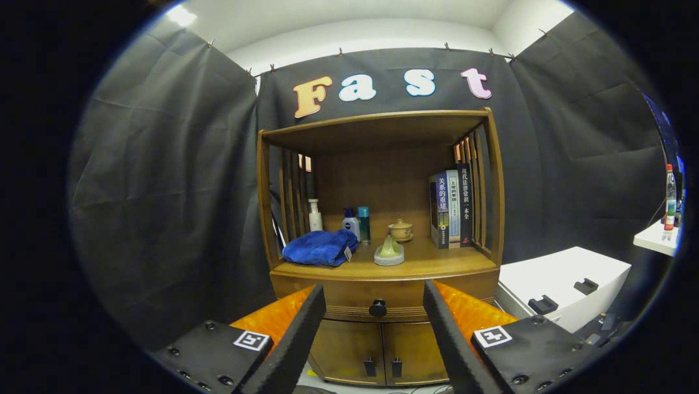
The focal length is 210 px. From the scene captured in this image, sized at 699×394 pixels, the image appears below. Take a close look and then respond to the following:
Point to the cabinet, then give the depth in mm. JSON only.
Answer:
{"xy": [379, 342], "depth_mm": 438}

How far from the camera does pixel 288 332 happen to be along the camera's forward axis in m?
0.081

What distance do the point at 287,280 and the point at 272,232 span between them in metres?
0.150

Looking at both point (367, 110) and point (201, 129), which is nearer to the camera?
point (201, 129)

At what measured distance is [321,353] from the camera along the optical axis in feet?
1.587

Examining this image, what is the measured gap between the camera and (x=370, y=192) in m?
0.824

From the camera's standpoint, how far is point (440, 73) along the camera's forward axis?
1.142 meters

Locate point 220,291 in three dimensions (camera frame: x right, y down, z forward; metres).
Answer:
(-0.685, 0.540, 0.841)

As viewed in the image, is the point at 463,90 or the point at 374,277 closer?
the point at 374,277

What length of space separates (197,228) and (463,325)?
3.524ft

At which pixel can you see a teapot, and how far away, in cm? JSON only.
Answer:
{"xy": [400, 228], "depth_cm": 70.2}

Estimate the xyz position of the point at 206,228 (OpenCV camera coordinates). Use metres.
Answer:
(-0.712, 0.167, 0.867)

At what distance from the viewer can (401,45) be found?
125.7 cm

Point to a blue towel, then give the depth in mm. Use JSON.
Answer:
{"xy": [319, 247], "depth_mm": 557}

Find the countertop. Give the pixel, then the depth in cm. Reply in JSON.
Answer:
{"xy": [434, 261], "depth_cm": 49.0}

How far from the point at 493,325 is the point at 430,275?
1.280ft

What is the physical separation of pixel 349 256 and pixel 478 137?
541mm

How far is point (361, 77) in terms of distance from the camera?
4.210ft

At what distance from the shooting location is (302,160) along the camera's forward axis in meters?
0.775

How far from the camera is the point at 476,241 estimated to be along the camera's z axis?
533 millimetres

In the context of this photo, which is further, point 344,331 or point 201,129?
point 201,129

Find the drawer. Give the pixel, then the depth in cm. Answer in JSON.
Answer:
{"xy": [379, 300], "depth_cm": 42.2}
